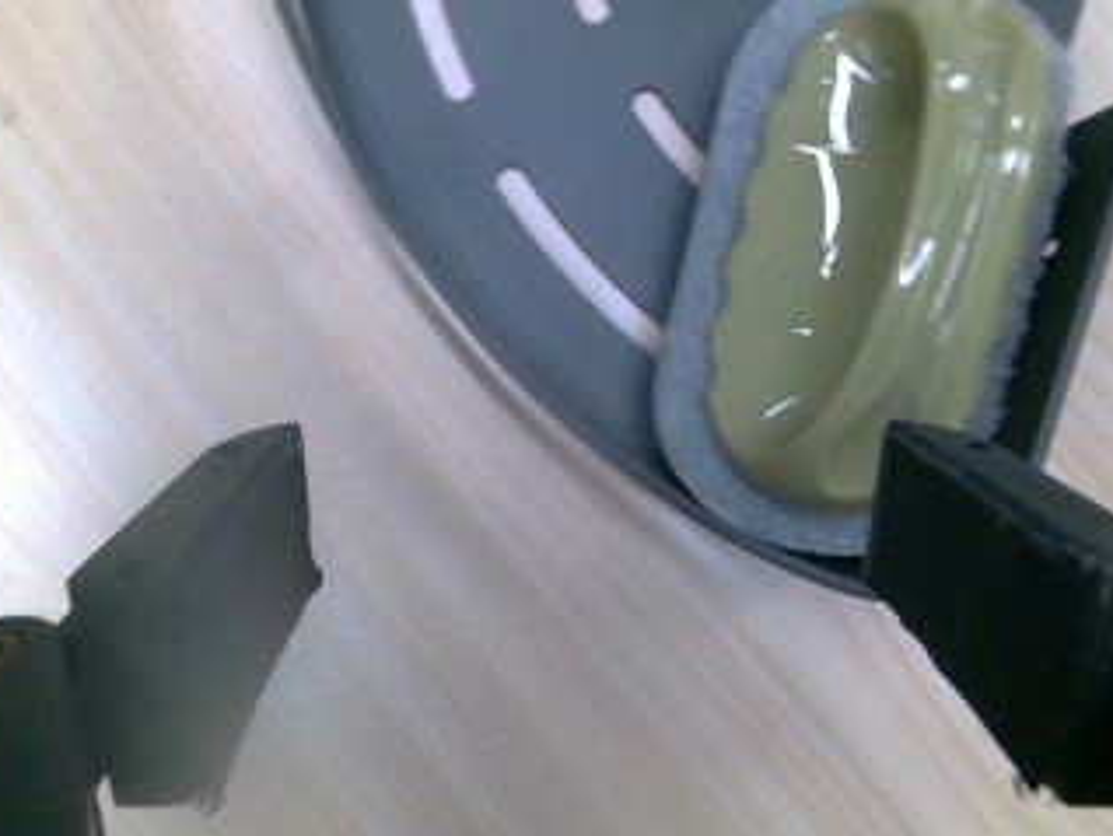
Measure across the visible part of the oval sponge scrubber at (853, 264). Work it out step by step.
Real size ~ 7.7 cm
Edge pixels: (695, 226), (1025, 305)
Size in the image = sqrt((1025 - 695)**2 + (305 - 226)**2) = 339 px
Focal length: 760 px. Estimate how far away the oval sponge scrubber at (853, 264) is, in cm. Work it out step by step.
Distance = focal length * real size / size in the image = 760 * 7.7 / 339 = 17.3 cm
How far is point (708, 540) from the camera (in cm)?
20.5
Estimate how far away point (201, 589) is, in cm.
7.0
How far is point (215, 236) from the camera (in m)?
0.202
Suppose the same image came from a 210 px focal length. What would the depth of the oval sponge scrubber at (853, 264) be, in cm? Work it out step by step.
Distance = focal length * real size / size in the image = 210 * 7.7 / 339 = 4.8 cm
